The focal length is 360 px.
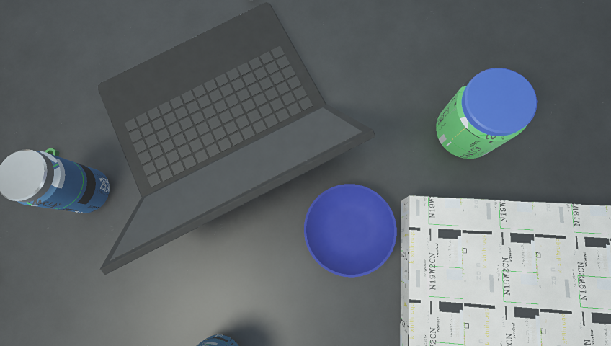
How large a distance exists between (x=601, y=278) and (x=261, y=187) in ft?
1.343

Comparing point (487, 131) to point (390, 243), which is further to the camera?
point (390, 243)

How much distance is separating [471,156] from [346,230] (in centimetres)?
19.9

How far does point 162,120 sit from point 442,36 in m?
0.445

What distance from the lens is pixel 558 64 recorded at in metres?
0.538

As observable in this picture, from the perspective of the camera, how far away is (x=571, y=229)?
43.9 centimetres

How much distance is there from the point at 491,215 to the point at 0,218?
692mm

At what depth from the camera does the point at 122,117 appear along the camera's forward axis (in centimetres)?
55.3

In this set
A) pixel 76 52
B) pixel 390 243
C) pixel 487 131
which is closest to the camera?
pixel 487 131

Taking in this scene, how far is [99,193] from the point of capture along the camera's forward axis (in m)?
0.516

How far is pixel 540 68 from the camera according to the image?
53.9 cm

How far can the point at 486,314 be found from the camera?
426 mm

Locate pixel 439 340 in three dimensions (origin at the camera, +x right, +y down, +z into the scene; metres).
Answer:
(0.156, 0.194, 0.423)

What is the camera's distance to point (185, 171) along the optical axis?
529 millimetres

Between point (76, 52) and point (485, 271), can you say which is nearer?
point (485, 271)

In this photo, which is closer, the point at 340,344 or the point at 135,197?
the point at 340,344

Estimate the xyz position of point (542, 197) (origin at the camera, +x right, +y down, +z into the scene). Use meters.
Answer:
(0.326, 0.034, 0.501)

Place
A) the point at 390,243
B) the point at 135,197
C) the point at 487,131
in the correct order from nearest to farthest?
the point at 487,131
the point at 390,243
the point at 135,197

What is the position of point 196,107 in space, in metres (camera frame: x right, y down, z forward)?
(-0.164, -0.098, 0.547)

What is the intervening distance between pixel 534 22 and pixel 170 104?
56.6 cm

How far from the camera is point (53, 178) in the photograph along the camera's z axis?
435 mm

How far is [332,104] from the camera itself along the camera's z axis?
54.8 cm

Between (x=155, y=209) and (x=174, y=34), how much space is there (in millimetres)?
307
